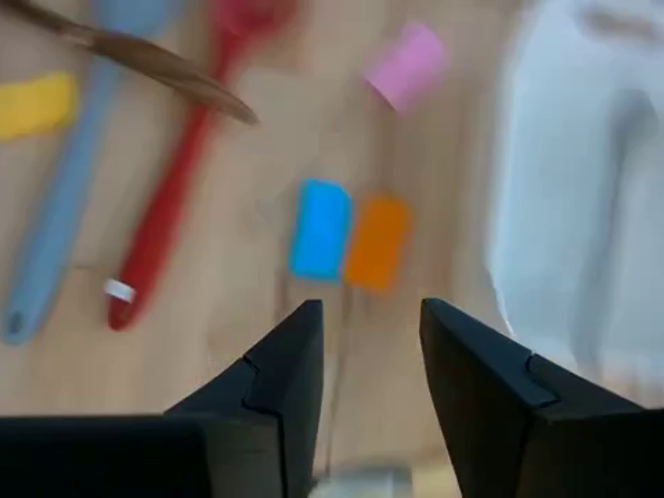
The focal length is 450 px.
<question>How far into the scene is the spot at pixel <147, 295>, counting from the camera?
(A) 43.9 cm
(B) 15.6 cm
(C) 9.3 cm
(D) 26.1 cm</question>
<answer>(D)</answer>
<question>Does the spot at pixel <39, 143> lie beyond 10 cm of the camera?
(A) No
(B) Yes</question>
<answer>(B)</answer>
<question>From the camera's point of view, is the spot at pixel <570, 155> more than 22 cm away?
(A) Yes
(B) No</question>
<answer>(A)</answer>
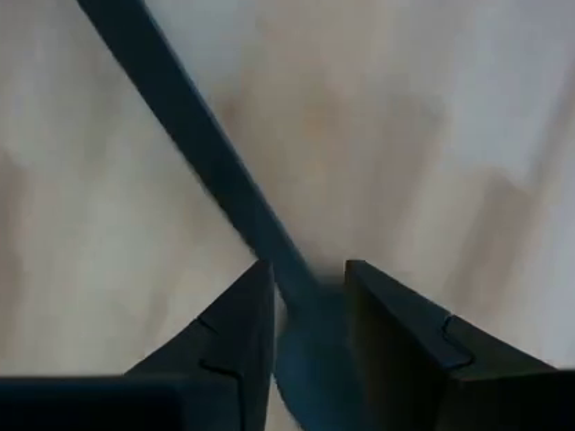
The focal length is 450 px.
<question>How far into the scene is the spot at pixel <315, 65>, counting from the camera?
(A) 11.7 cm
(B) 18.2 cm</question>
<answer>(B)</answer>
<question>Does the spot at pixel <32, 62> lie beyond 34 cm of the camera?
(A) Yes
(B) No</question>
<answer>(B)</answer>
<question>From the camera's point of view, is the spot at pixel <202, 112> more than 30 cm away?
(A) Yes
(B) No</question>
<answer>(B)</answer>
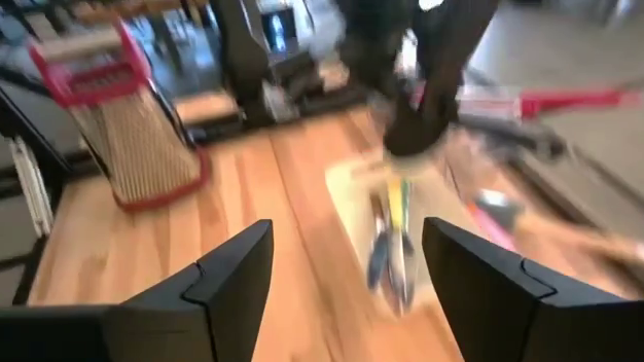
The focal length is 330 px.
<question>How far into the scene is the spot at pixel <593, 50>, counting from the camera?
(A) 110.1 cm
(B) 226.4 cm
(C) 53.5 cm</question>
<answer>(B)</answer>
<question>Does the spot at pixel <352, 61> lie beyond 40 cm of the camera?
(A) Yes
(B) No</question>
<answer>(B)</answer>
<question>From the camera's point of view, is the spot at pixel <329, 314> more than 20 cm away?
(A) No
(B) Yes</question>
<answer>(B)</answer>
